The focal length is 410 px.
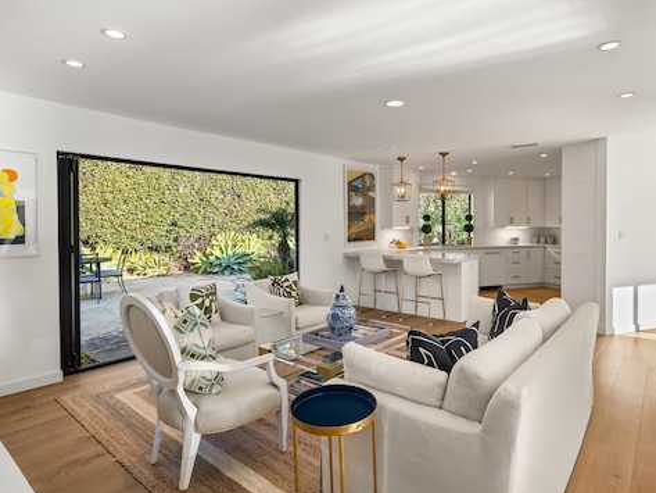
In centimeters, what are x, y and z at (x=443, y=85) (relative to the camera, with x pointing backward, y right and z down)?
(-309, 89, -123)

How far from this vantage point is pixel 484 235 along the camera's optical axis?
886 cm

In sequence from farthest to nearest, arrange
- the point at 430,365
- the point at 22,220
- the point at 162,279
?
the point at 162,279 → the point at 22,220 → the point at 430,365

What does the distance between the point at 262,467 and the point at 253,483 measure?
154 mm

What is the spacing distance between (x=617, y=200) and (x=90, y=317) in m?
6.63

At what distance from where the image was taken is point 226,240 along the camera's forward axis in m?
6.26

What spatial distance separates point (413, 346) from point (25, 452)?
2.49m

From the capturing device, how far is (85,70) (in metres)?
2.97

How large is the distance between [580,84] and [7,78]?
4266 mm

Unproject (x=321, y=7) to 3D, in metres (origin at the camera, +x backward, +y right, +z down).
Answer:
(-2.03, -0.03, -1.17)

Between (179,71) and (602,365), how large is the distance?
14.9 ft

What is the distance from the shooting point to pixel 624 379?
3.50 meters

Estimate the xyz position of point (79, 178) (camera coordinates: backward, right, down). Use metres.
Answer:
(-4.01, -2.30, -0.63)

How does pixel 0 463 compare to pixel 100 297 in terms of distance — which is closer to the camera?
pixel 0 463

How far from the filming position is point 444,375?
1.73 metres

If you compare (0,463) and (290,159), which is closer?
(0,463)

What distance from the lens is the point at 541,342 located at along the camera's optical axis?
2.19 metres

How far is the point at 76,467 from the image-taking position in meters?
2.45

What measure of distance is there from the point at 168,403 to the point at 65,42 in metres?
2.17

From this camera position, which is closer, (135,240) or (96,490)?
(96,490)

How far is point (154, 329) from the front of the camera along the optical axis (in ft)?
6.97

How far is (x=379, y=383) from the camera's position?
1856 millimetres

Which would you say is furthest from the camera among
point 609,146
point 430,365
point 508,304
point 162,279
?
point 162,279
